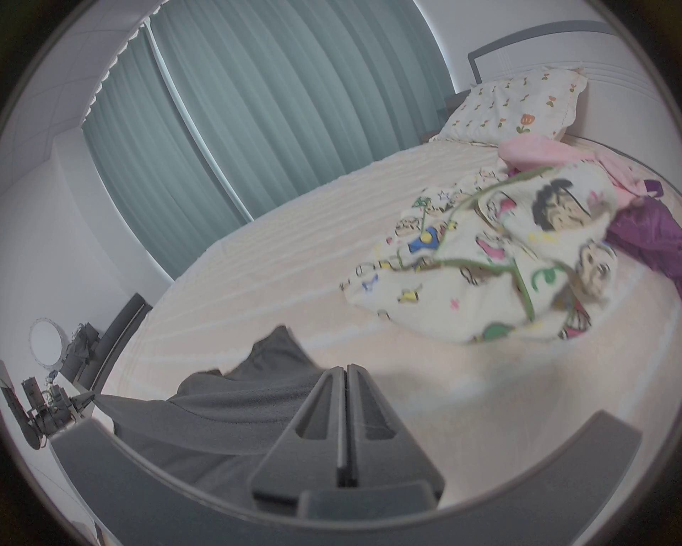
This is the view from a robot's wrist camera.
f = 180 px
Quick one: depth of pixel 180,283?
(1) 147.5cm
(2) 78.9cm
(2) 78.9cm
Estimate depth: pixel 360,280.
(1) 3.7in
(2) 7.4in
(2) 7.4in
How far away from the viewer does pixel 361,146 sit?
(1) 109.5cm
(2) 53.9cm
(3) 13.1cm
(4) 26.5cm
(1) 109.5cm
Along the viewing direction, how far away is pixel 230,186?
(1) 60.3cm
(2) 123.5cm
(2) 123.5cm
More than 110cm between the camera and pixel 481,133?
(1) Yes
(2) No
(2) No
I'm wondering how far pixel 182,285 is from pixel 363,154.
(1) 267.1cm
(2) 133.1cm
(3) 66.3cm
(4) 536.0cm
(2) 133.1cm
